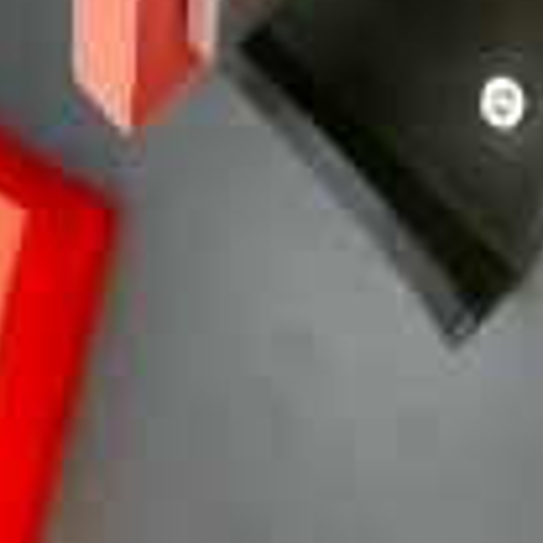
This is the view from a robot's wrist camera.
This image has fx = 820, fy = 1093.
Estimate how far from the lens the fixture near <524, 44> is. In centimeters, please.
21.8

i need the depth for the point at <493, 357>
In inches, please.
9.2

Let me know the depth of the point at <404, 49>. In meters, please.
0.229

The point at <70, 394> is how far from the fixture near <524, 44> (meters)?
0.169

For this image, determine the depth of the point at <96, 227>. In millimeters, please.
267

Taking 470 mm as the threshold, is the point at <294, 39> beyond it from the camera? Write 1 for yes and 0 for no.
0

